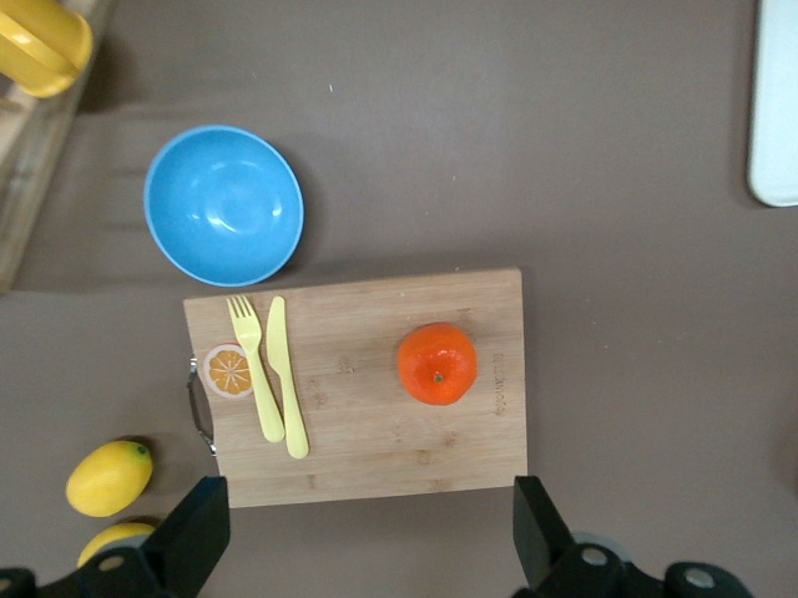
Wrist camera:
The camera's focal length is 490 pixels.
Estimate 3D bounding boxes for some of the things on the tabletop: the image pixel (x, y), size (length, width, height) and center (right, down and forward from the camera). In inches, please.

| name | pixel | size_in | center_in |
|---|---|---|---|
| blue bowl | [221, 203] | [5.3, 5.1, 1.9] | [-6.0, -3.2, 17.2] |
| yellow lemon | [112, 476] | [2.8, 2.4, 2.3] | [-11.3, 7.0, 19.4] |

